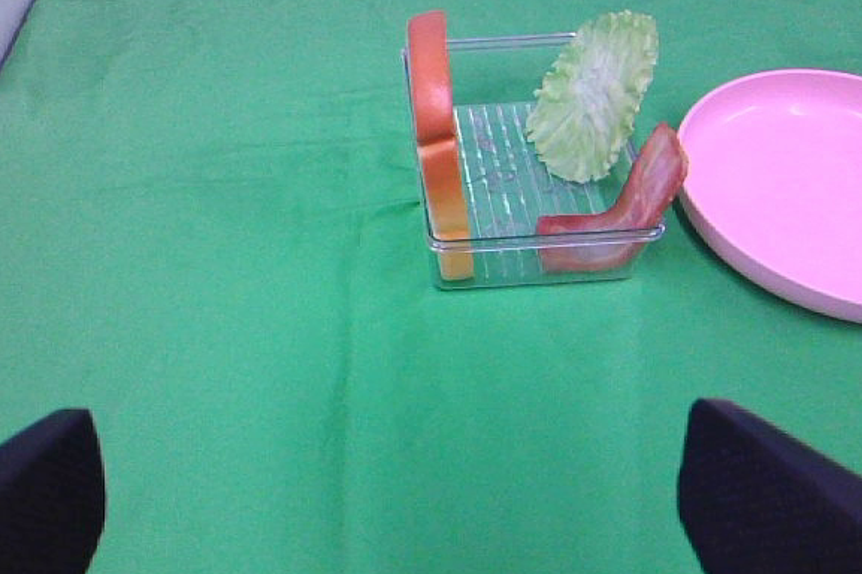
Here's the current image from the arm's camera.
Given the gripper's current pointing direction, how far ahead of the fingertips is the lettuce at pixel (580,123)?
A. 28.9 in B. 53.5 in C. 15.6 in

C

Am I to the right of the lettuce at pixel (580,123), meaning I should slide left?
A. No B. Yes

A

